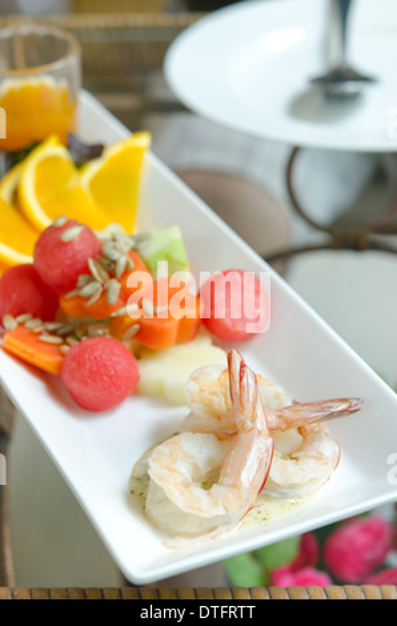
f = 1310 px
In this photo, does the watermelon ball at x=100, y=373 lie less than 68 cm from the point the shot was taken from?
yes

what is distance of the cooked shrimp at x=209, y=457 to the camera
around 46.4 cm

Estimate the distance from the camera to the orange wedge at x=117, y=179.
around 63.2 cm

The orange wedge at x=117, y=179 is how far from the cooked shrimp at x=209, y=457?
around 20.9 cm

